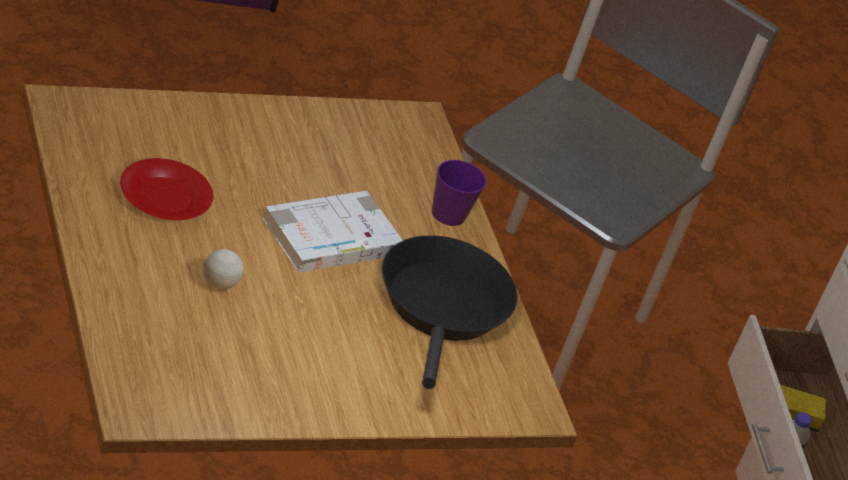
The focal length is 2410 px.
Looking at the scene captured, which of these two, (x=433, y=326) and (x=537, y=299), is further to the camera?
(x=537, y=299)

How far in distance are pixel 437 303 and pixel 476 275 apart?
0.369ft

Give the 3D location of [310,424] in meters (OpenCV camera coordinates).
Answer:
(-0.180, 0.293, 3.820)

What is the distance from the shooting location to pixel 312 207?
4.183 metres

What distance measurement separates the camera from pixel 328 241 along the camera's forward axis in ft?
13.534

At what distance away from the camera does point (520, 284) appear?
553.3cm

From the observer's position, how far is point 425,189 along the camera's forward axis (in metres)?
4.352

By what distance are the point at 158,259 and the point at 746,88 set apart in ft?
5.285

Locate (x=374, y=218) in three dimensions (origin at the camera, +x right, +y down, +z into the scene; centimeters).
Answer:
(-8.6, -3.8, 420.5)

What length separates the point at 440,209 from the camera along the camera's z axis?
4.272 meters

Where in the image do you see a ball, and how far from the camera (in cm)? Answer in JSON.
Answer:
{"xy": [223, 269], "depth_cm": 396.0}

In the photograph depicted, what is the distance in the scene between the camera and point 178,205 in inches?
162.69

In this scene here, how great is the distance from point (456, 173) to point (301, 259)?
15.09 inches

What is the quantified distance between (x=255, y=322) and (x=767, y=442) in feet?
4.127

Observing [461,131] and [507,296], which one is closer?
[507,296]

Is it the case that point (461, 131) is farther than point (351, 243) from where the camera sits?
Yes

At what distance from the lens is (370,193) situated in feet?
14.112

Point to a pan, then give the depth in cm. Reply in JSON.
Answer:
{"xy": [447, 291], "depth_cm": 414.7}

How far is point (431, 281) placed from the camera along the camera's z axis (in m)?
4.156
